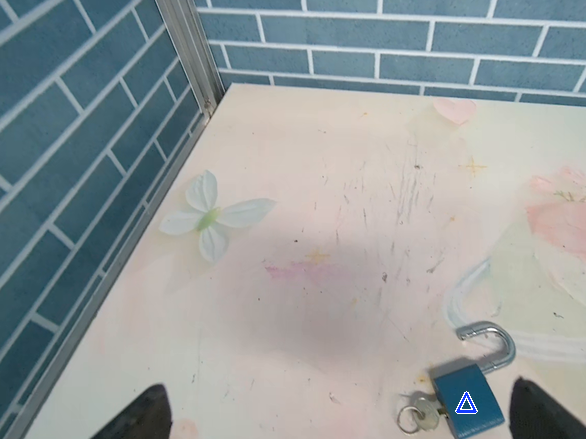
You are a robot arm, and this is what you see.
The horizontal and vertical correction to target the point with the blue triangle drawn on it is 4 inches to the right and 5 inches down.
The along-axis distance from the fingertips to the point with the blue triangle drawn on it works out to 4 inches.
